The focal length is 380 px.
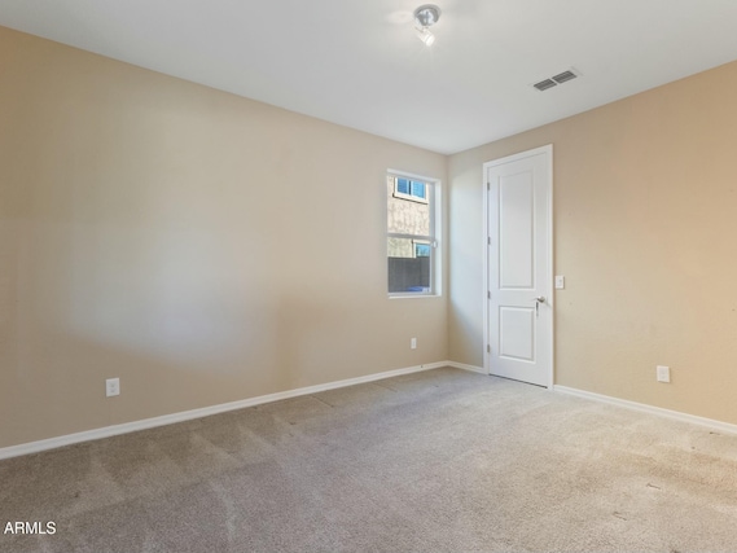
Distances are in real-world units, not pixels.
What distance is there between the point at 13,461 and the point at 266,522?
178cm

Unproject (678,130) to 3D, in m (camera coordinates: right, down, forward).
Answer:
(2.43, -1.15, 2.91)

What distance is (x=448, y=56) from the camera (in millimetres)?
2650

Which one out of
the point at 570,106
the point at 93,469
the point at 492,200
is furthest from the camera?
the point at 492,200

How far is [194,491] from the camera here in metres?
1.99

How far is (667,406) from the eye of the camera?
2.96 m

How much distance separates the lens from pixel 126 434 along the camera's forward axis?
2.73 metres

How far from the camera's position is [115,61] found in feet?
9.11

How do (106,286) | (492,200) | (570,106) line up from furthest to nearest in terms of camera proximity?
(492,200), (570,106), (106,286)

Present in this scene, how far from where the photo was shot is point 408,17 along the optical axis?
2.27 meters

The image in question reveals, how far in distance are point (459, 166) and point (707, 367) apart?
313cm

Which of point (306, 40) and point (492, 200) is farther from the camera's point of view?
point (492, 200)

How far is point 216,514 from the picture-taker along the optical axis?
1789mm

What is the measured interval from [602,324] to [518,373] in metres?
1.03

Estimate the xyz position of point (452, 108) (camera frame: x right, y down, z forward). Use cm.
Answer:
(77, -154, 345)

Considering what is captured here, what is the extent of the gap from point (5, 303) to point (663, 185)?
475 centimetres

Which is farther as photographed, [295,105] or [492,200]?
[492,200]

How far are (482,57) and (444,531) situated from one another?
9.44 ft

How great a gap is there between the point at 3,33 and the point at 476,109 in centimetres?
343

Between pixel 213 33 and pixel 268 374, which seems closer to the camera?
pixel 213 33

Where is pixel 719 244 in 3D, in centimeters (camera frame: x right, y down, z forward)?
(257, -24, 272)

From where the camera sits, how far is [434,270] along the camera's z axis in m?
4.83

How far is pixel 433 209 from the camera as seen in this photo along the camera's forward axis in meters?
4.84
